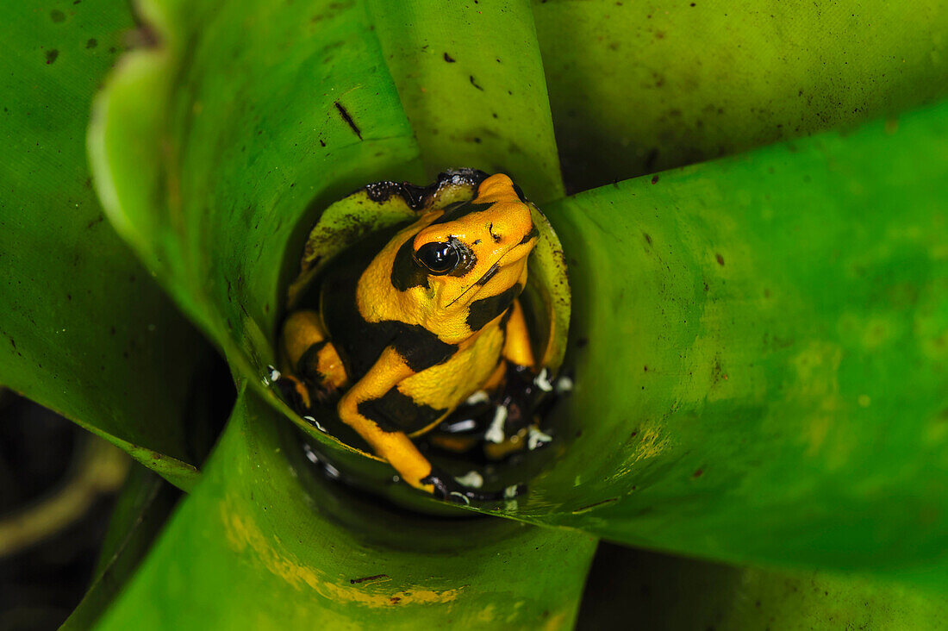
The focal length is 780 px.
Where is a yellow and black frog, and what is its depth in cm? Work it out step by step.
Position in the image: (425, 328)
Edges: (357, 431), (519, 189)
Apparent span = √((519 - 357)² + (431 - 189)²) = 291 px
Real span ≈ 2.4 cm
Depth = focal length · real span / apparent span = 780 · 2.4 / 291 = 6.4 cm
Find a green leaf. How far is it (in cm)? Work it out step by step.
Position in the image: (337, 553)
Edges: (162, 538), (583, 580)
Apparent span = √((583 - 162)² + (580 - 538)²) = 423 px
Real span ≈ 2.6 cm
Depth = focal length · real span / apparent span = 780 · 2.6 / 423 = 4.8 cm
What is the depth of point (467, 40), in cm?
5.3
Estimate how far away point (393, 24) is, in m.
0.051
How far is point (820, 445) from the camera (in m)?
0.039
